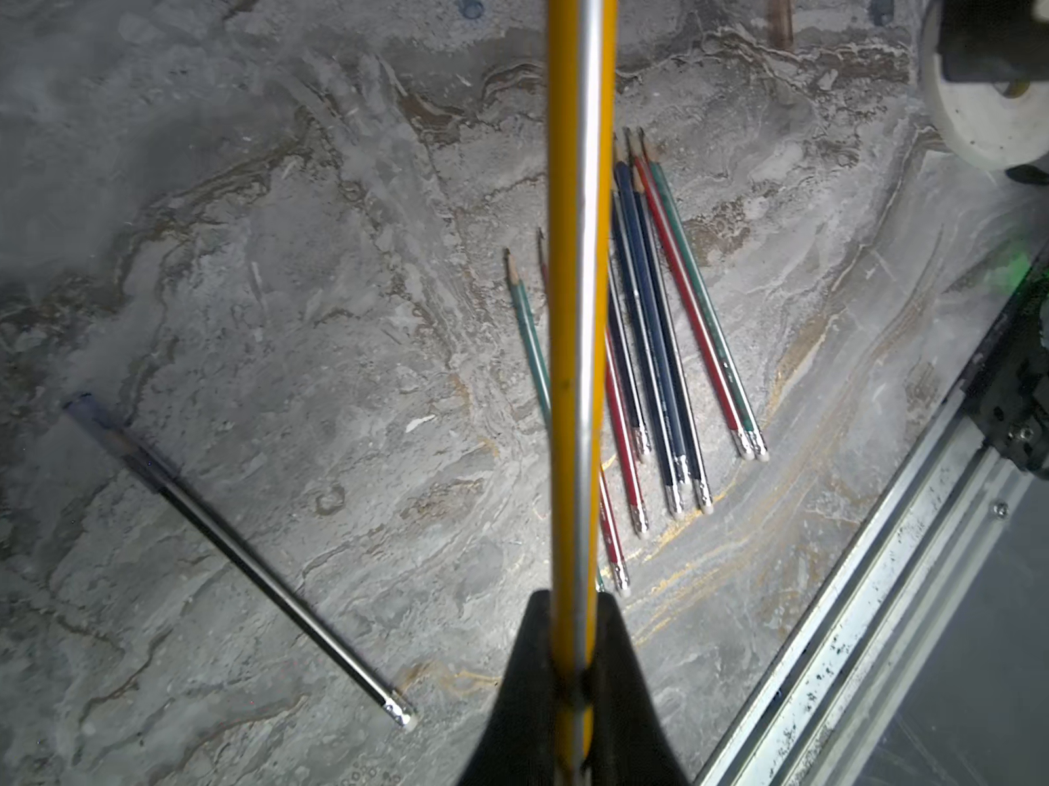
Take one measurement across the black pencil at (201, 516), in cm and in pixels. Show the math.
Physical size ~ 20.0 cm
Opposite edges: (75, 397), (416, 717)
Size in the image = sqrt((416 - 75)**2 + (717 - 397)**2) = 468 px
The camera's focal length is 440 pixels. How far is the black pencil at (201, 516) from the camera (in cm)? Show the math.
Distance from the camera = focal length * physical size / size in the image = 440 * 20.0 / 468 = 18.8 cm
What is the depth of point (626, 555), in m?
0.24
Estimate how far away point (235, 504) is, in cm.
19.8
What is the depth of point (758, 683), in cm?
26.2
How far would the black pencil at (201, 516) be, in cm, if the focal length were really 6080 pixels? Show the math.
Distance from the camera = focal length * physical size / size in the image = 6080 * 20.0 / 468 = 259.8 cm
